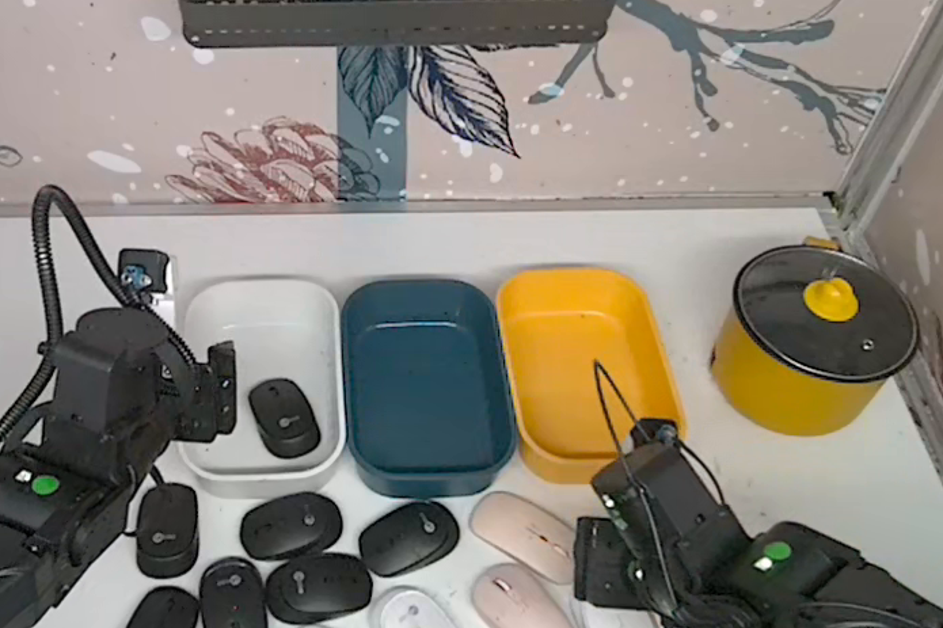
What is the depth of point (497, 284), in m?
1.073
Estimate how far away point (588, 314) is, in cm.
111.1
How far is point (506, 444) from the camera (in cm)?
94.3
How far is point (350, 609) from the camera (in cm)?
90.4
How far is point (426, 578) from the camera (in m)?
0.921
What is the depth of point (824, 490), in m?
0.985
